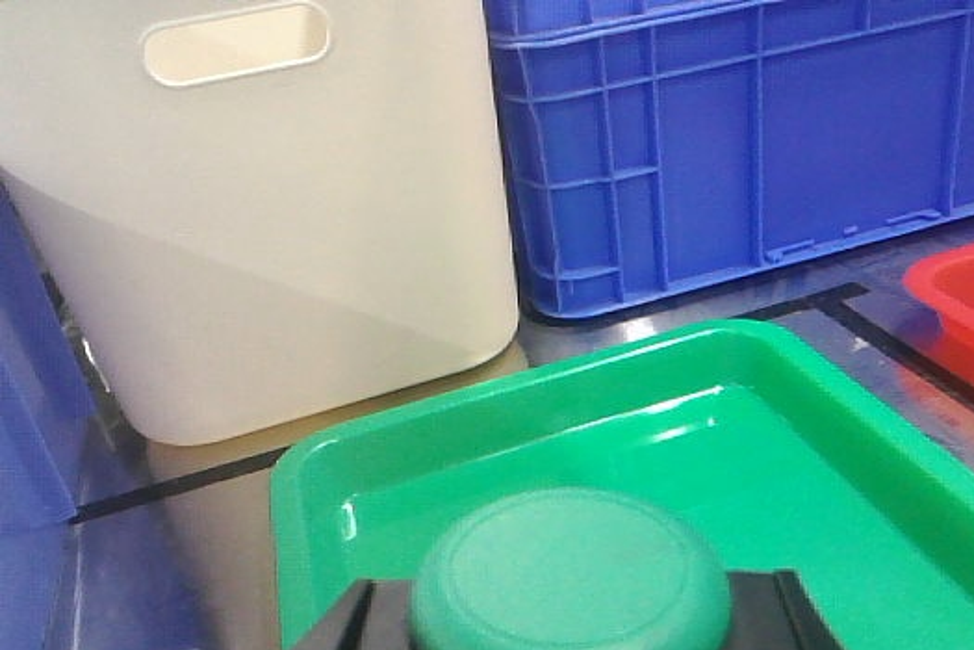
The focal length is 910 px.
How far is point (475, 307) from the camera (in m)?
0.514
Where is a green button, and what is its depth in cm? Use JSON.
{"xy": [566, 602], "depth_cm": 10.6}
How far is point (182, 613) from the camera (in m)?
0.392
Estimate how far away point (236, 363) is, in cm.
47.6
